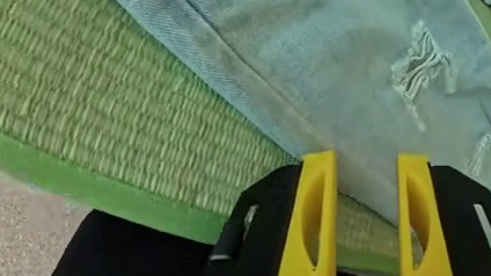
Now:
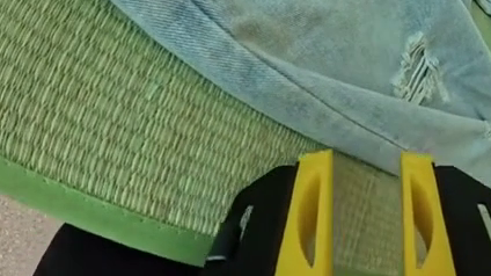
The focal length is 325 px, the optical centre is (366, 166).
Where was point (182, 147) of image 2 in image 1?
[208, 135]
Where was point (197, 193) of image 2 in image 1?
[222, 178]
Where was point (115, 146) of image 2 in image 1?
[144, 136]
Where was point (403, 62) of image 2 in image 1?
[403, 53]
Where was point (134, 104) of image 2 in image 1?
[162, 96]
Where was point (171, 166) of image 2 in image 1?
[198, 153]
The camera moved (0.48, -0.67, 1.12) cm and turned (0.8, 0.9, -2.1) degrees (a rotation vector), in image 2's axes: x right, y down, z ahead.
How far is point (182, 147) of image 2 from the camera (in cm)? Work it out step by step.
Match in image 1: (208, 135)
Lens distortion: too large to triangulate
Estimated depth ≈ 12.7 cm
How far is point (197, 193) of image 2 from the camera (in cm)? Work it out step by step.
Match in image 1: (222, 178)
Lens distortion: too large to triangulate
Estimated depth ≈ 13.1 cm
